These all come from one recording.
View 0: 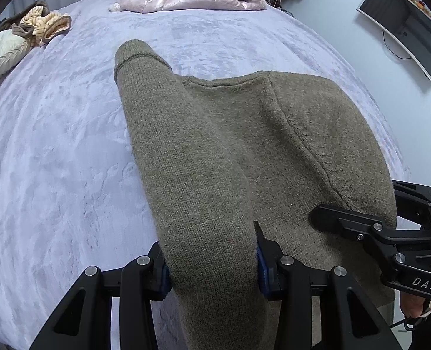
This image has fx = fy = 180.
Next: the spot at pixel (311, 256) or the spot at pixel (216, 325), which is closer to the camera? the spot at pixel (216, 325)
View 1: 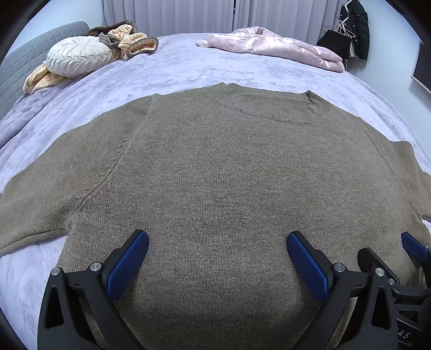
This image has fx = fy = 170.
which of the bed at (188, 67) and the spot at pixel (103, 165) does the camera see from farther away the bed at (188, 67)
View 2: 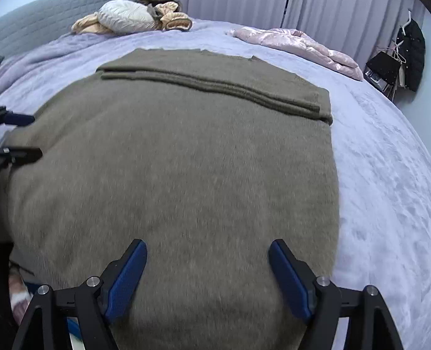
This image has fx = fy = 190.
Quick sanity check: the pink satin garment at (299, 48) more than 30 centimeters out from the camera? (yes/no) yes
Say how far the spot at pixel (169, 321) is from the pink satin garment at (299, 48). 85.8 centimeters
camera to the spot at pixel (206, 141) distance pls 16.1 centimeters
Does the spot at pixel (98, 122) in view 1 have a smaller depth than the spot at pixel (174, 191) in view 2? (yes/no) no
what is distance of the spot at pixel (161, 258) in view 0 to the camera 7.7 centimeters
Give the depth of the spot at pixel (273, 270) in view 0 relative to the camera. 6.9 centimeters
